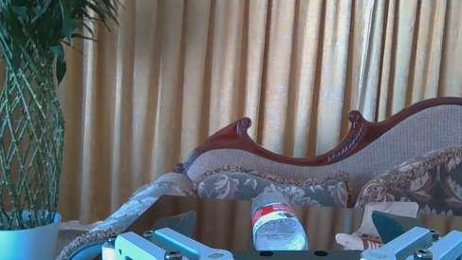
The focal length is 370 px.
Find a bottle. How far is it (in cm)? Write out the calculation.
Position in the image: (278, 231)
Edges: (251, 221), (298, 221)
Size in the image = 298 − 251 = 47 px
True size ≈ 6.3 cm
Depth = focal length × true size ÷ size in the image = 370 × 6.3 ÷ 47 = 49.6 cm
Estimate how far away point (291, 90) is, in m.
2.419
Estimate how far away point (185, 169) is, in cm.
186.1
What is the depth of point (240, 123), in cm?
185.8
